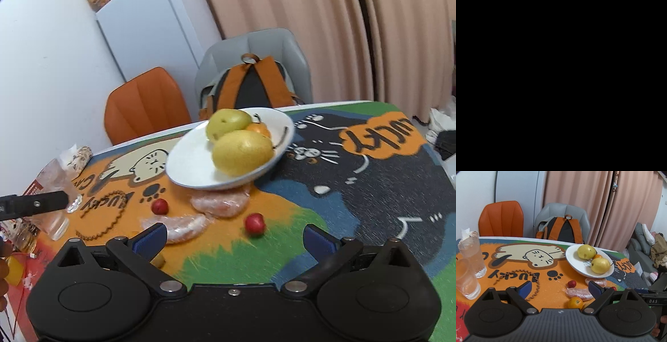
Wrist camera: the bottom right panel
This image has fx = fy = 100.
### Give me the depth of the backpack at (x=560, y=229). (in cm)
72.2 cm.

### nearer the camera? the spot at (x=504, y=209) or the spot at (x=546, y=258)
The spot at (x=546, y=258).

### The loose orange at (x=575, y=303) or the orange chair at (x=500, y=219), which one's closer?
The loose orange.

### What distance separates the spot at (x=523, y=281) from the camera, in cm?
28.5 cm.

